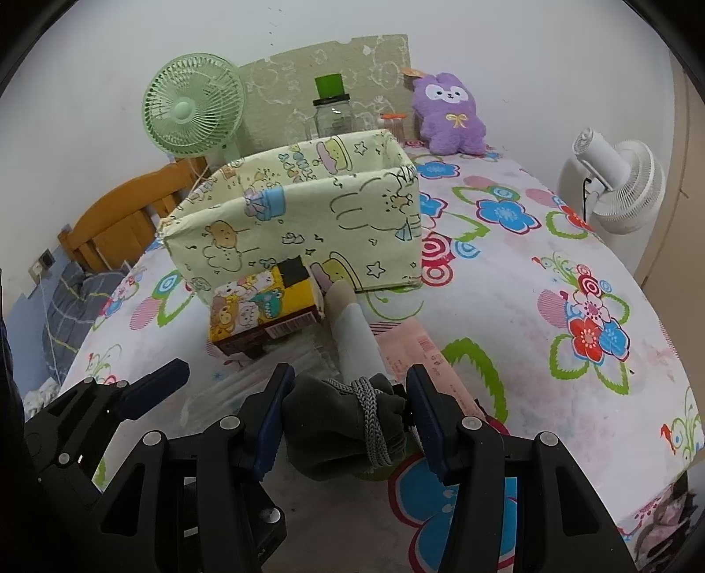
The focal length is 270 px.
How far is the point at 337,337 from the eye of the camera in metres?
0.17

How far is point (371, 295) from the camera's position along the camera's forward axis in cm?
21.7

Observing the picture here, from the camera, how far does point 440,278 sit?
0.711 feet

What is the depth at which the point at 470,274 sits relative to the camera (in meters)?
0.21

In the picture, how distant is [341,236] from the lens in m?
0.18

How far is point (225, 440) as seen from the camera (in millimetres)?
67

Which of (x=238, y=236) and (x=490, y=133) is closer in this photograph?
(x=238, y=236)

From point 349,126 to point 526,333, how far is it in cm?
46.7

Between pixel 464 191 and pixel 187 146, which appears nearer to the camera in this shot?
pixel 464 191

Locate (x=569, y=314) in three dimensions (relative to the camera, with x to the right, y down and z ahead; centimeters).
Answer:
(17.4, 1.0, 16.3)

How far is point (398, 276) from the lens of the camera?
20.3 cm

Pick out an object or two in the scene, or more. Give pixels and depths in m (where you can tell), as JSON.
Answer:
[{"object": "pale sock", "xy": [354, 338], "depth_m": 0.161}, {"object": "pink packet", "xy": [422, 362]}]

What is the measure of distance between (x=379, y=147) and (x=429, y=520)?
1.055 feet

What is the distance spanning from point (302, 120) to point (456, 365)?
63.5cm

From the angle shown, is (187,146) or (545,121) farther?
(545,121)

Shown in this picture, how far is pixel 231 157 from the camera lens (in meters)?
0.49

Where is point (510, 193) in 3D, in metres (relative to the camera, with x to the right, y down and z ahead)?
(0.222, -0.151, 0.309)

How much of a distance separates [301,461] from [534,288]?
0.21 m
